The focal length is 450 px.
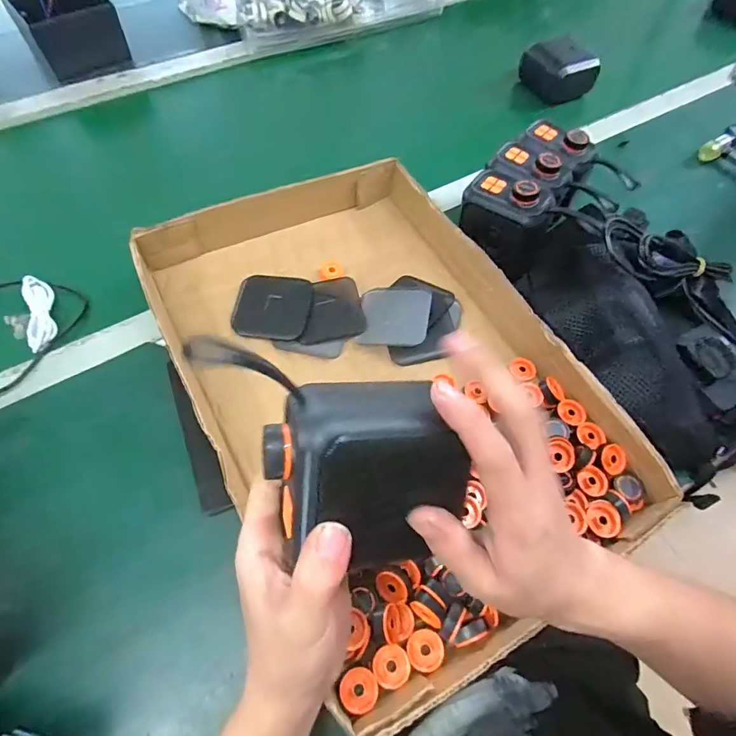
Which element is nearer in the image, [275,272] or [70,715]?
[70,715]

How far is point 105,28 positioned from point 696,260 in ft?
2.78

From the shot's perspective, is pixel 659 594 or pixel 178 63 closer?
pixel 659 594

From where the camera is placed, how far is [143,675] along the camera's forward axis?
0.34 m

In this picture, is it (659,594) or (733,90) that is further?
(733,90)

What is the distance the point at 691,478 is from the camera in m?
0.41

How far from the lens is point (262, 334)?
45.1cm

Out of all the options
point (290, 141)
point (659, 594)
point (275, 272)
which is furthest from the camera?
point (290, 141)

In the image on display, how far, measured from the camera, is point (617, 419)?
391 mm

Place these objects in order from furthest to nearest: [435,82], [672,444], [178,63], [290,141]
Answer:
[290,141] → [435,82] → [178,63] → [672,444]

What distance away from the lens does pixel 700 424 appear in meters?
0.40

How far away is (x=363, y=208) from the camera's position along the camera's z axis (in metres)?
0.52

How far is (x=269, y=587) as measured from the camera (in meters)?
0.22

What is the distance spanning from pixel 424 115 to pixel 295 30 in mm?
254

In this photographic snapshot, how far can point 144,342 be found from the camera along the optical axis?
1.504 feet

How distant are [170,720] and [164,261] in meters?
0.40

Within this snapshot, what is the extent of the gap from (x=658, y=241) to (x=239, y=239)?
453mm

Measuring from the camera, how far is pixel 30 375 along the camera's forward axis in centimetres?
42.7

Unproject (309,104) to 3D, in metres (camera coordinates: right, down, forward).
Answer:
(-0.110, -0.498, 0.846)

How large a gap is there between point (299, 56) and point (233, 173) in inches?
9.78

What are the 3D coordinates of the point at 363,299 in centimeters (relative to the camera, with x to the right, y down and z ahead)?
(-0.4, -7.3, 47.9)

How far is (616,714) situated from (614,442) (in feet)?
0.67

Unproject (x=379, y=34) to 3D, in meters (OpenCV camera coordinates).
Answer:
(0.019, -0.568, 0.762)
